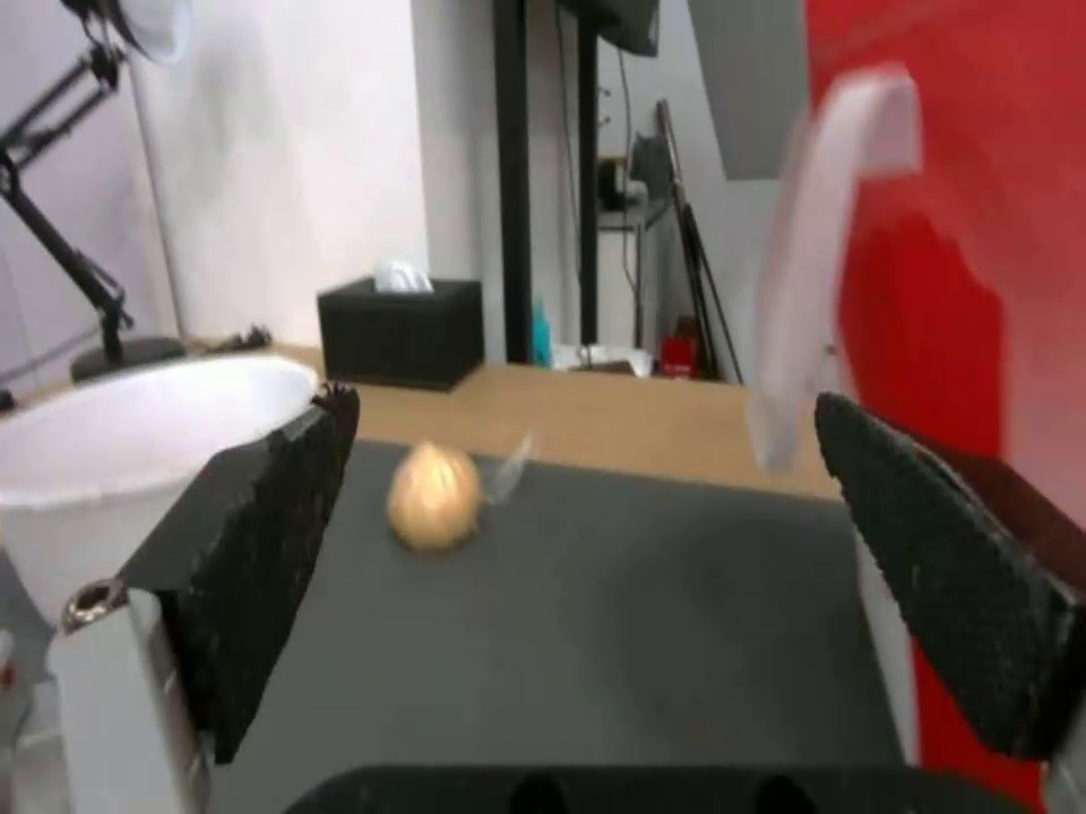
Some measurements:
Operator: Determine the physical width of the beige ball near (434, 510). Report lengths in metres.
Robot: Maybe 0.073m.
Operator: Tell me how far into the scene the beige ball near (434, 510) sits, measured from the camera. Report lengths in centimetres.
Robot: The camera is 43.7cm from the beige ball near (434, 510).
